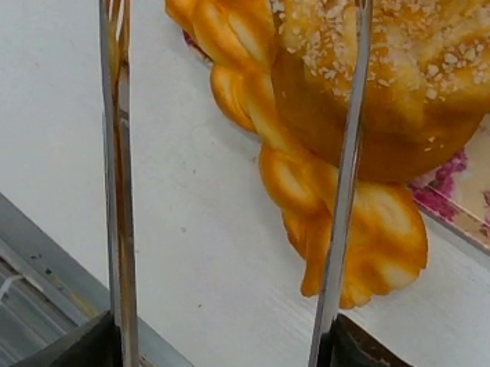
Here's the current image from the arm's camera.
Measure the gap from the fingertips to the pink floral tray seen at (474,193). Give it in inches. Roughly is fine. 8 in from the fingertips.
